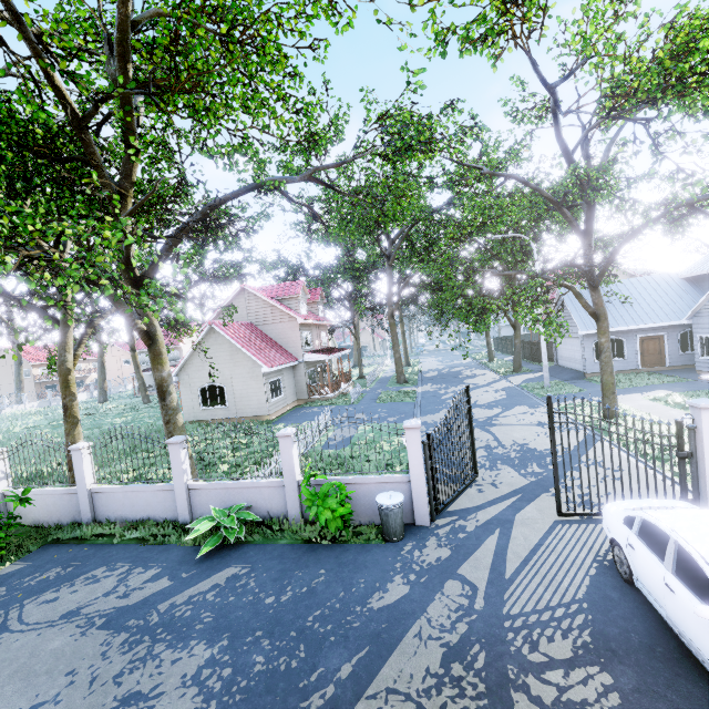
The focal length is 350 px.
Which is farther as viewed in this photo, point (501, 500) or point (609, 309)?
point (609, 309)

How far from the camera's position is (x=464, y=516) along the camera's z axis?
892 cm

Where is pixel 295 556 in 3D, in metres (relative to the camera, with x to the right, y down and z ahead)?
(-1.35, 4.60, 8.07)

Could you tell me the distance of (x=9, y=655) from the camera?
6.18 meters

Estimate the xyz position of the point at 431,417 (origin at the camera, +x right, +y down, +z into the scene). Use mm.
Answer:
(4194, 3410, 19312)

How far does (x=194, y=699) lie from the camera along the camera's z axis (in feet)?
16.4

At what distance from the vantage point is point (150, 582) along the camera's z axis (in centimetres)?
777

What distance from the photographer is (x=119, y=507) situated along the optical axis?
34.5 ft

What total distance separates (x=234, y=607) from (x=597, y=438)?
13301 millimetres

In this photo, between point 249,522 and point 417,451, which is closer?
point 417,451

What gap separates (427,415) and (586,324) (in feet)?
44.4

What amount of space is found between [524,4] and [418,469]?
10.1 meters

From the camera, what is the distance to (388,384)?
3234 cm

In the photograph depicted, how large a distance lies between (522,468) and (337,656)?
8278 millimetres

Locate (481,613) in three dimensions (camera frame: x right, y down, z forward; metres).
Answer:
(2.11, 4.30, 5.90)

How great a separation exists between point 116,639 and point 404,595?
5153 mm

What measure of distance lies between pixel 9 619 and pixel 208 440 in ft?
36.6

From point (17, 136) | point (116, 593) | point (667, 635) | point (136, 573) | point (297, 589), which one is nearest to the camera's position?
point (667, 635)

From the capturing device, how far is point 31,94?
7.70 m

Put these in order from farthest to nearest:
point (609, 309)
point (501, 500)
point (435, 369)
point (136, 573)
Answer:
point (435, 369), point (609, 309), point (501, 500), point (136, 573)

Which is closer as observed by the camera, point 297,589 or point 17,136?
point 297,589

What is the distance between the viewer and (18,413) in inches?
1542

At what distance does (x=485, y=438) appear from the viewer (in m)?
14.7
